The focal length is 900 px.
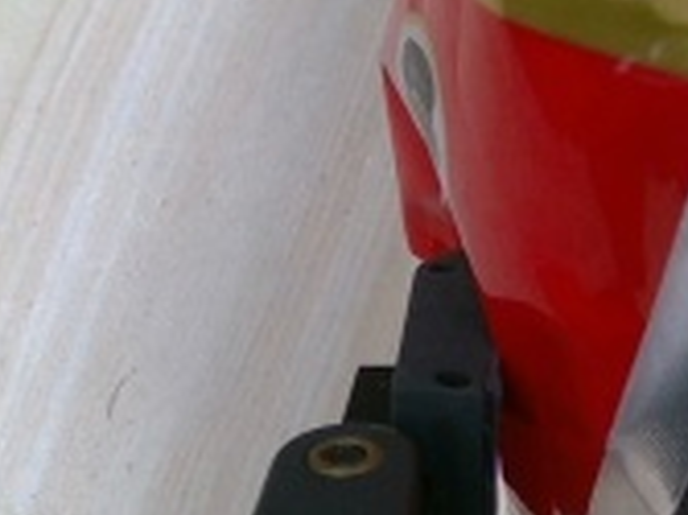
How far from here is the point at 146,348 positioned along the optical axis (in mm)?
211

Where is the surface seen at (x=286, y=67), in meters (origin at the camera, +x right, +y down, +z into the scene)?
(-0.013, -0.046, 0.229)

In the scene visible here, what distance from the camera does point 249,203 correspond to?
219 millimetres

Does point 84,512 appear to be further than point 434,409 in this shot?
Yes

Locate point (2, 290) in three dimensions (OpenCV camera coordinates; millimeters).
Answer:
(-75, 8, 219)

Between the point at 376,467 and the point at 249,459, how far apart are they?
0.431 feet

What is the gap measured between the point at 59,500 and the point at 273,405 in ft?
0.16

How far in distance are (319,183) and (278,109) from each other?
22 mm

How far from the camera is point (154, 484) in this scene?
0.20 metres

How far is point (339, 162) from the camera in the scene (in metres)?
0.22

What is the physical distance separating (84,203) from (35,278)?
0.02 metres

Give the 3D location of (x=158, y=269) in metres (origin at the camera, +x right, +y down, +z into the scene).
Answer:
(-0.041, 0.003, 0.216)

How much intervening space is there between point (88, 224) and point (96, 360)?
32mm

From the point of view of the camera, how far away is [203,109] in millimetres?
227

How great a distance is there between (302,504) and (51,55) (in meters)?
0.19

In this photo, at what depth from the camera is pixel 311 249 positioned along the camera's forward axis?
8.43 inches

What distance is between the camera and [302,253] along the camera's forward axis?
8.43 inches

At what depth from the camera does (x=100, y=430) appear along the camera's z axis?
0.678 ft

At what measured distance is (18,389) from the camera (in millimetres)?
211
